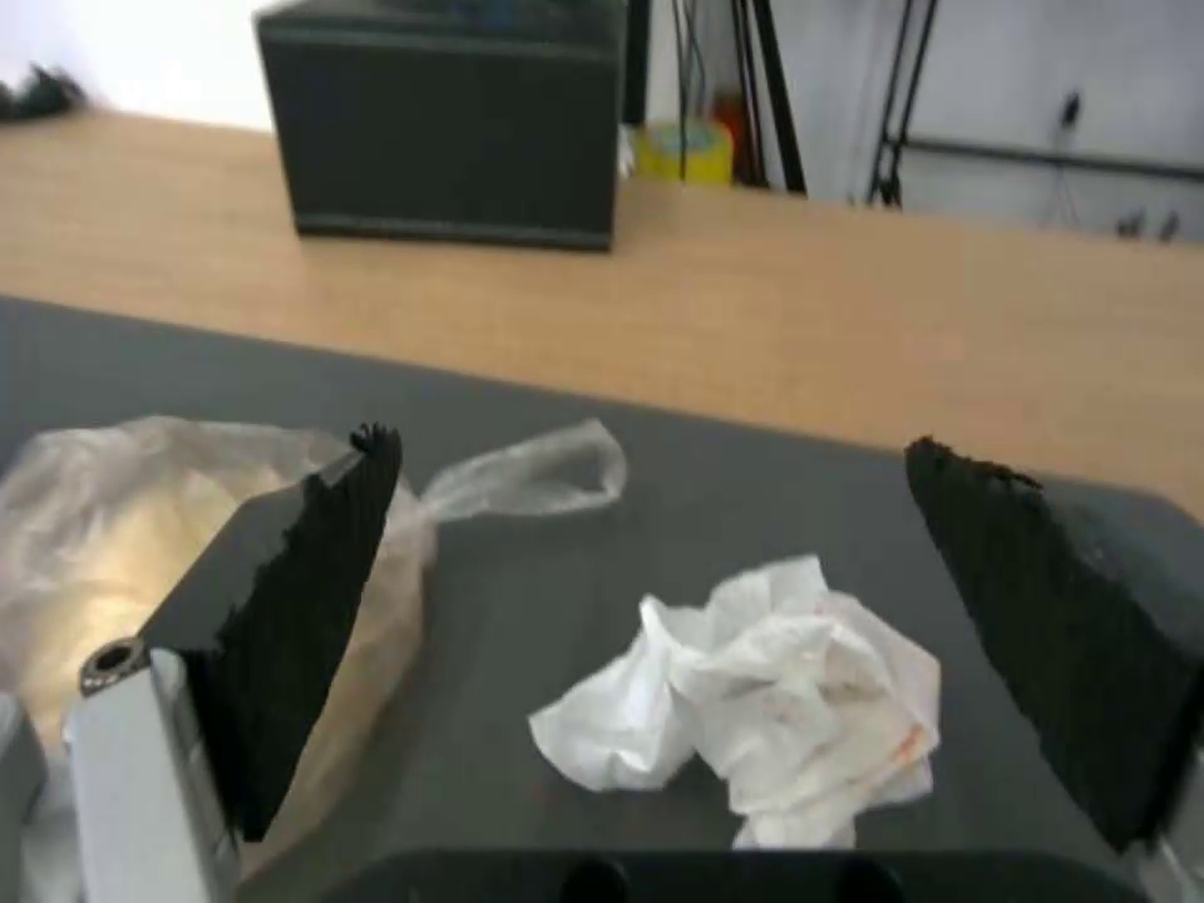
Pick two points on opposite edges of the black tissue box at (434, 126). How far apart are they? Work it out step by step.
Real size ≈ 19.7 cm
Endpoints: (275, 126), (617, 126)
Size in the image = 617 − 275 = 342 px
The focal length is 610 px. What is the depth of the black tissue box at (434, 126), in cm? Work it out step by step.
Distance = focal length × real size ÷ size in the image = 610 × 19.7 ÷ 342 = 35.1 cm
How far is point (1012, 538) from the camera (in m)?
0.097
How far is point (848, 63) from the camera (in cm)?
237.7
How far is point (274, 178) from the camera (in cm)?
44.7
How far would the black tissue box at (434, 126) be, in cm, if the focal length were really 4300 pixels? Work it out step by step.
Distance = focal length × real size ÷ size in the image = 4300 × 19.7 ÷ 342 = 247.7 cm
